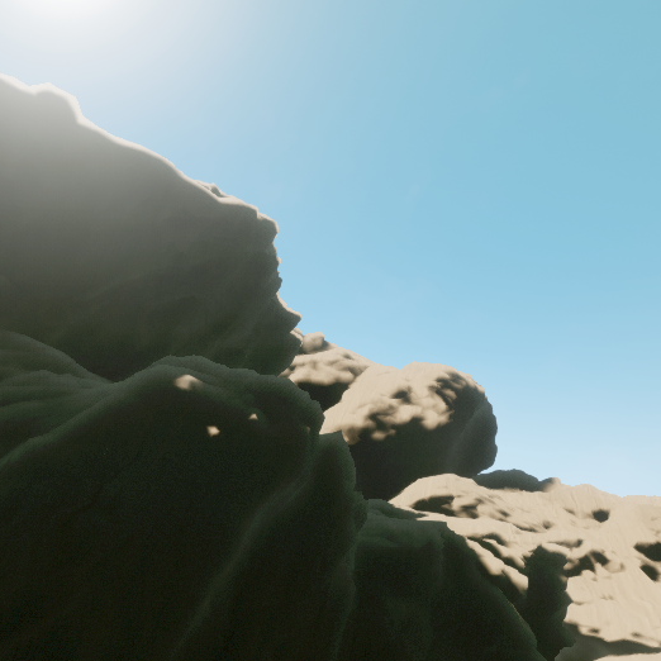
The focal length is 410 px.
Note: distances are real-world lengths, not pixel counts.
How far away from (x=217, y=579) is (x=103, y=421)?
231 inches

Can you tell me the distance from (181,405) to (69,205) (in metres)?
23.1

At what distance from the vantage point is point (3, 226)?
25.1 metres

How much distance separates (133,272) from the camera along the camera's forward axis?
1114 inches

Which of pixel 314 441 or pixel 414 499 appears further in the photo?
pixel 414 499

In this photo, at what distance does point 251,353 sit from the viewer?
48.4 metres

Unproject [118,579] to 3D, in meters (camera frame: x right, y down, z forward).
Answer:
(-4.91, 5.73, 9.91)

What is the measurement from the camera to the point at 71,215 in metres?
27.5

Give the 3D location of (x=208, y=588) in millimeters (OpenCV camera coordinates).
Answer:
(-3497, 7342, 12236)

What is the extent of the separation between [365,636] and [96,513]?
14.2 m

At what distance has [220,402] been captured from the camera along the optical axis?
14006 millimetres

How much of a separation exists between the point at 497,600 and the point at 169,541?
2034cm

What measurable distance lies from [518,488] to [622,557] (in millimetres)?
22605

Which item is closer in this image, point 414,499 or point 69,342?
point 69,342

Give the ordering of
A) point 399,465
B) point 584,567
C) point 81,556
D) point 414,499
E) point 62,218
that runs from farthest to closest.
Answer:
point 399,465, point 414,499, point 584,567, point 62,218, point 81,556

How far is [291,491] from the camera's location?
16.1 metres

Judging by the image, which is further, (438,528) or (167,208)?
(167,208)

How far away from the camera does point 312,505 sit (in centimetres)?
1713

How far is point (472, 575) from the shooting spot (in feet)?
78.9

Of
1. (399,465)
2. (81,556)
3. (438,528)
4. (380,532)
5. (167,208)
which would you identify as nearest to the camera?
(81,556)

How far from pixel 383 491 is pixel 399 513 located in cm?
4253

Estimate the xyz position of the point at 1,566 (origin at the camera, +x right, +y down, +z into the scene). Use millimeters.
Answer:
(-6777, 4836, 8825)

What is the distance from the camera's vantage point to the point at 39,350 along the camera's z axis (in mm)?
21463
